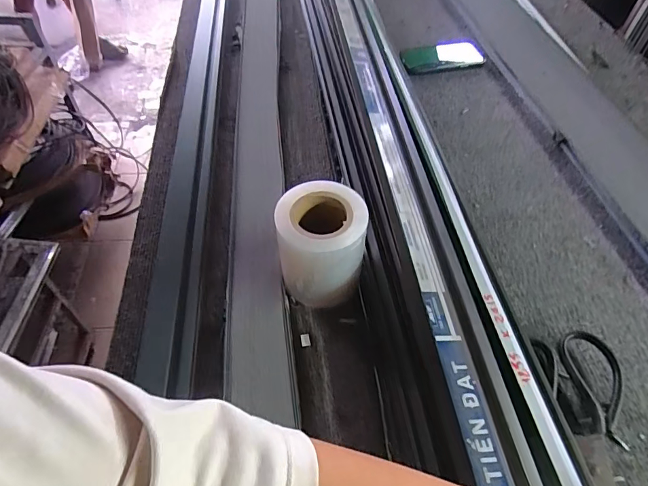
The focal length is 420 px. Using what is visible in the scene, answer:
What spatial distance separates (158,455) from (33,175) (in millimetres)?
1770

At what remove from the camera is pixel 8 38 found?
1.61m

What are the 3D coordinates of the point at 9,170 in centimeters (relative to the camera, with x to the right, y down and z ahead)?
(-93.6, -21.8, 126.1)

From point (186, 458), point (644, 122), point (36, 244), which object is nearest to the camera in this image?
point (186, 458)

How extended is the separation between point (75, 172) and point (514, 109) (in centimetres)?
154.5

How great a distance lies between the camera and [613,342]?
42.6 cm

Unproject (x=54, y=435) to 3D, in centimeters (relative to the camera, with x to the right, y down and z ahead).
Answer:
(-11.0, 7.9, 17.3)

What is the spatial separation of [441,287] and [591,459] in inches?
7.21

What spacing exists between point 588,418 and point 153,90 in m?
2.58

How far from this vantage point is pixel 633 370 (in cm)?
41.0

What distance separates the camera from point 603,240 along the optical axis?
1.660 feet

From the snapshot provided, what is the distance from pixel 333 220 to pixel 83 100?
7.096 ft

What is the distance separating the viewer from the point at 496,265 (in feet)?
1.57

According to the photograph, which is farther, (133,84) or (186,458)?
(133,84)

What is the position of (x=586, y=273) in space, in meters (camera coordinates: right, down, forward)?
(0.295, 0.035, 0.476)

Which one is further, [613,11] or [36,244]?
[613,11]

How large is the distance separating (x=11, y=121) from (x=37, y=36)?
1.621 feet

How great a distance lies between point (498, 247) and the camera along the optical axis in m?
0.50

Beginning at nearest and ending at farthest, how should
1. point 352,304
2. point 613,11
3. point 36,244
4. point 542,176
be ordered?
point 352,304, point 542,176, point 36,244, point 613,11

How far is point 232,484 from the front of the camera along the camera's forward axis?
19.5 cm

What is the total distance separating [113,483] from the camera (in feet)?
0.57

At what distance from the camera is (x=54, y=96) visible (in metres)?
1.48

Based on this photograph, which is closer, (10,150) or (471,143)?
(471,143)
